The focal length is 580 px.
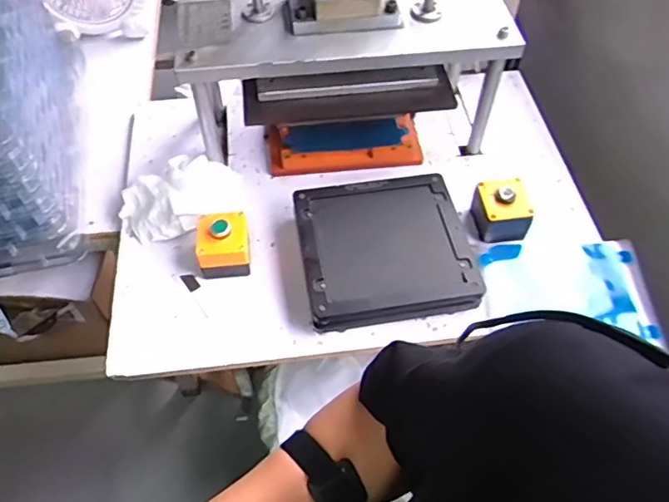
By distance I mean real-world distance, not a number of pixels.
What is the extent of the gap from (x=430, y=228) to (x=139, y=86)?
0.651 m

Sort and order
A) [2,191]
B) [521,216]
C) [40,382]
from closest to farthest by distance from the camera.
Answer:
[2,191]
[521,216]
[40,382]

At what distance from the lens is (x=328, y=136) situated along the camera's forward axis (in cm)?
99.4

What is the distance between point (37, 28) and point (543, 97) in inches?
53.96

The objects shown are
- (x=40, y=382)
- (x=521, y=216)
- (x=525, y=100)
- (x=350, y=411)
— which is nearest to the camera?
(x=350, y=411)

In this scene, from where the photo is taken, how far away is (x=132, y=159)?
99.4 cm

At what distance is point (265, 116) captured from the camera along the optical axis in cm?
87.4

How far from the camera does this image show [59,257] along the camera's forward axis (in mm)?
889

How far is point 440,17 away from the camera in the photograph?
877 millimetres

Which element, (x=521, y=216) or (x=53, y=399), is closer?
(x=521, y=216)

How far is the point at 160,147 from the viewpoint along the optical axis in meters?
1.010

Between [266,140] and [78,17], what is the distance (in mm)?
516

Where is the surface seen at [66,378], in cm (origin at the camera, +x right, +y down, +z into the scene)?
(-63.0, 30.1, 137.6)

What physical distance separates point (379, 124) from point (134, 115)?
0.439 metres

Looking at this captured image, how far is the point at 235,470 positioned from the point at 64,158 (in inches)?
32.56

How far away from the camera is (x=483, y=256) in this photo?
89.9 cm

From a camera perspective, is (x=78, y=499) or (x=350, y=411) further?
(x=78, y=499)

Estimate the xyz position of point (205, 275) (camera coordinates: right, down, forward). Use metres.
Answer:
(-0.189, 0.036, 0.855)

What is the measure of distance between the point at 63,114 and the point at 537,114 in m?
0.860

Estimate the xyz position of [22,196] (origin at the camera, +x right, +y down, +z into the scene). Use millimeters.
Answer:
(-425, -74, 796)

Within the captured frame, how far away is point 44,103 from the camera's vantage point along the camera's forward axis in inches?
35.86

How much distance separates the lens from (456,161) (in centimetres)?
102.9

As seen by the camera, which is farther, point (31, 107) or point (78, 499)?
point (78, 499)
